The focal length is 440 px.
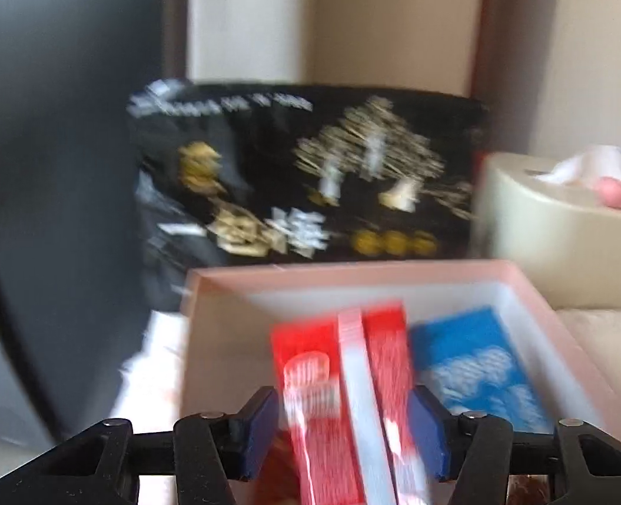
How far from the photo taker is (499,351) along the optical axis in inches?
7.60

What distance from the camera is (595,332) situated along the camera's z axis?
0.990 feet

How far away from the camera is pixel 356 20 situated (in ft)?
2.045

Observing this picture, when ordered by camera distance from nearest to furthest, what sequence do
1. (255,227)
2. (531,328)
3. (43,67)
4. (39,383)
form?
1. (531,328)
2. (255,227)
3. (43,67)
4. (39,383)

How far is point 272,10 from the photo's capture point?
31.0cm

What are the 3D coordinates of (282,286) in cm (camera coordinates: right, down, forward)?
(-1.6, 1.9, 24.8)

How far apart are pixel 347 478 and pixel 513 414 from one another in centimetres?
8.3

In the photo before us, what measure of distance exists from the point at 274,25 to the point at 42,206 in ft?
1.169

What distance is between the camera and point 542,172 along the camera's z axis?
331 mm

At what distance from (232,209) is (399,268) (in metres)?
0.119

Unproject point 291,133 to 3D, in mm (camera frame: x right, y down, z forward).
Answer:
(-13, -77, 278)

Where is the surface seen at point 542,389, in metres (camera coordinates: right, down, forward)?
(0.133, 0.077, 0.220)

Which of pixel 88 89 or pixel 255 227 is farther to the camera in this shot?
pixel 88 89

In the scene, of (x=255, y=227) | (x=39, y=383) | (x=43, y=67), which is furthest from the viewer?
(x=39, y=383)

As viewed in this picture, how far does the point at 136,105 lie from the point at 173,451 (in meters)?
0.244

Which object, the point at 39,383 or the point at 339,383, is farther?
the point at 39,383

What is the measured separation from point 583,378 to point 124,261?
480mm

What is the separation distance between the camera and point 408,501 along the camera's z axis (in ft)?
0.473

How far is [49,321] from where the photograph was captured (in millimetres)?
569

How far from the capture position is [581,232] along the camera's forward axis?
0.944 ft

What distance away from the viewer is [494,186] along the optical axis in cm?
33.4

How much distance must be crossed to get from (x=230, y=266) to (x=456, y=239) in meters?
0.161

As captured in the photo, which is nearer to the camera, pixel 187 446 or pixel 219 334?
pixel 187 446
